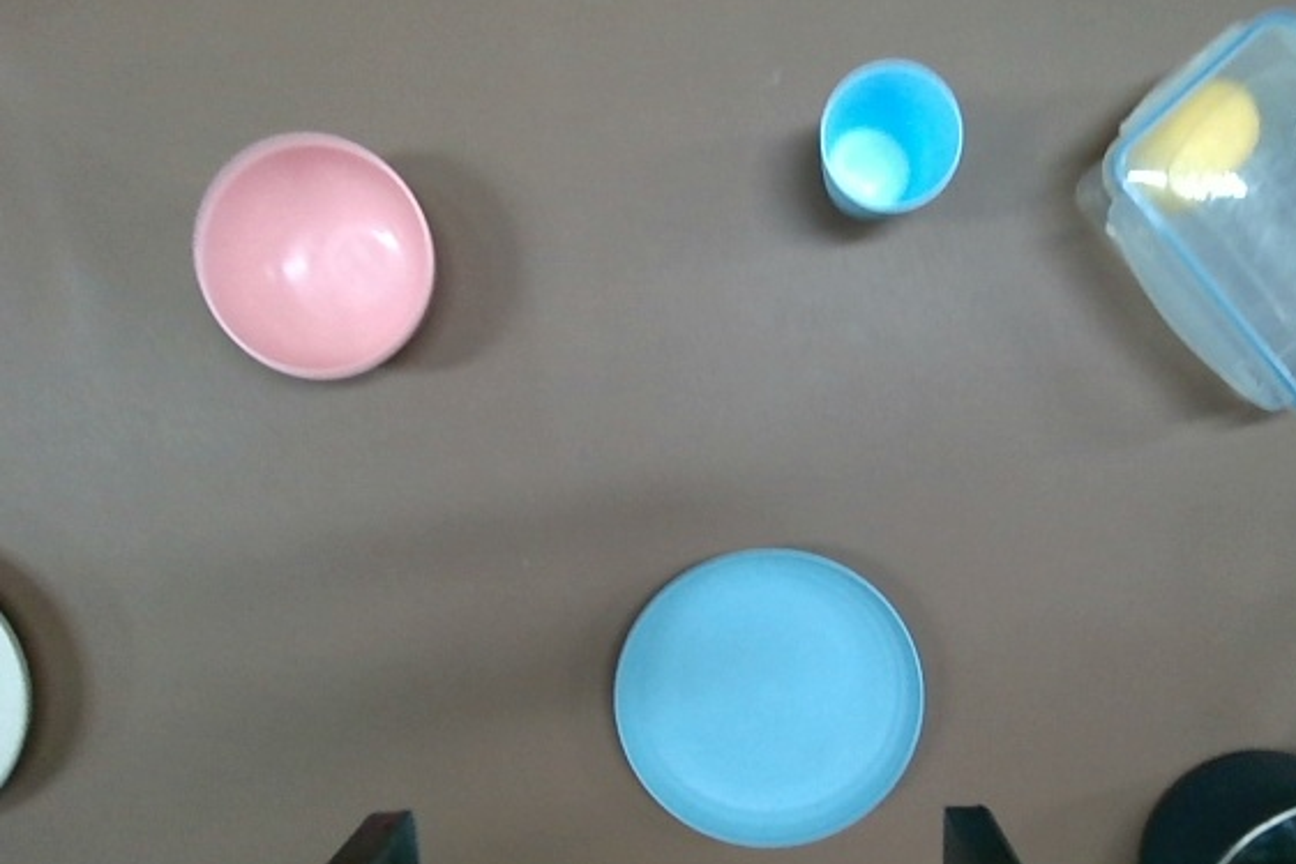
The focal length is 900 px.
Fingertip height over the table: 420 mm
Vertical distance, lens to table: 575 mm
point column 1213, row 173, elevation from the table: 59 mm
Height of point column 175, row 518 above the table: 0 mm
